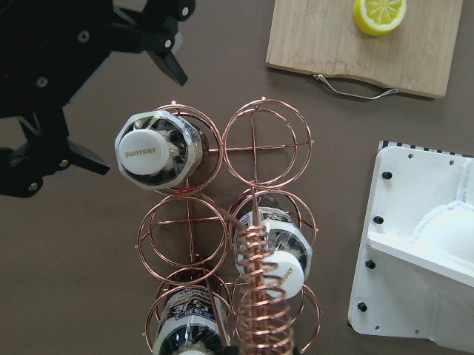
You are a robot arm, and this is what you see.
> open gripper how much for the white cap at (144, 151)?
3 cm
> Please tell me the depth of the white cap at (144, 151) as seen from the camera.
23 cm
